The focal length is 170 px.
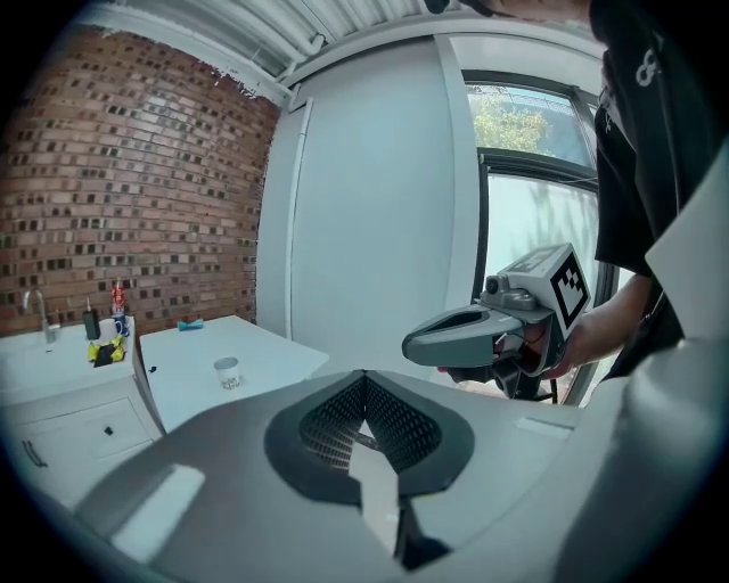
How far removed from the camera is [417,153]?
654 mm

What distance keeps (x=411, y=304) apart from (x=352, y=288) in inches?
11.82

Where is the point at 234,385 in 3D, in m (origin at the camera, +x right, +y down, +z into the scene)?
(-0.384, 0.282, 0.394)

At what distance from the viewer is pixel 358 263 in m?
0.83

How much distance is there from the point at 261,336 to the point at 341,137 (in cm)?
118.1

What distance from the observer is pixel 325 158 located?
852 millimetres

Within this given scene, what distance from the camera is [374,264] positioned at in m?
0.80

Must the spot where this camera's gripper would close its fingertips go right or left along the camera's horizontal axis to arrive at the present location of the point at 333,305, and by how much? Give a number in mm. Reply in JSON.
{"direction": "left", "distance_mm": 180}

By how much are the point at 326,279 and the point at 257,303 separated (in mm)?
711

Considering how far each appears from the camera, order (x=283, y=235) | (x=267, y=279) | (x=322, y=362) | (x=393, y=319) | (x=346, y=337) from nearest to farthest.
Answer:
(x=322, y=362), (x=393, y=319), (x=346, y=337), (x=283, y=235), (x=267, y=279)

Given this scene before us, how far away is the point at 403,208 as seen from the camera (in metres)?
0.71

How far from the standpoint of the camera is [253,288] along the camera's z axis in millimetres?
1191

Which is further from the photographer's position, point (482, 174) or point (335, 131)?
point (335, 131)

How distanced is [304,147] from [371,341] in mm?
1272

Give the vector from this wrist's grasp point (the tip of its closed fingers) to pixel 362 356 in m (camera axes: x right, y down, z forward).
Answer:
(-0.021, 0.303, 0.760)

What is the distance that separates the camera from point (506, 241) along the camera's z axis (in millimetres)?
740

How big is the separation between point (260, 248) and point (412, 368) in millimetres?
1275

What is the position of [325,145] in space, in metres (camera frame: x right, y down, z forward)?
(-0.241, -0.873, 0.845)

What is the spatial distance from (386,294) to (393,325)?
0.485ft

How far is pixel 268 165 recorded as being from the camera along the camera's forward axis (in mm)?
1069

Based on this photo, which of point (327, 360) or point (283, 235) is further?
point (283, 235)

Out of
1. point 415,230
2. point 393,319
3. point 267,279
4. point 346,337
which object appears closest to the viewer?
point 415,230

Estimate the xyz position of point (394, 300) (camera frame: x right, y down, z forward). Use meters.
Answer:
(0.134, 0.048, 0.774)

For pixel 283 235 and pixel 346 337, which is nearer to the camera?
pixel 346 337

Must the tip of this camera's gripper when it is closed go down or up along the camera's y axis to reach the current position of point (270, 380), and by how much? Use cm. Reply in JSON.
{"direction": "down", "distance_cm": 24.4}

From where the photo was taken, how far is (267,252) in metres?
1.12

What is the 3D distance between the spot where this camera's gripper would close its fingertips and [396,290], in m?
0.67
